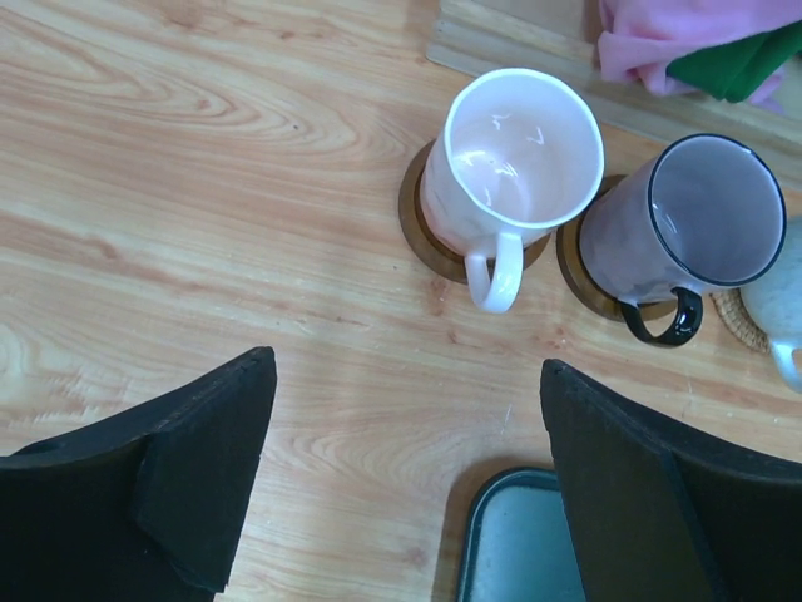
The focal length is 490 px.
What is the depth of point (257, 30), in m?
0.34
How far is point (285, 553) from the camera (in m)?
0.29
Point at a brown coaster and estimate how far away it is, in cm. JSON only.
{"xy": [444, 262], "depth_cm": 32.6}
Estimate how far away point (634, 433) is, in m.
0.09
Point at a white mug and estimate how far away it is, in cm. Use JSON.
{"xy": [514, 169], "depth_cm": 33.4}
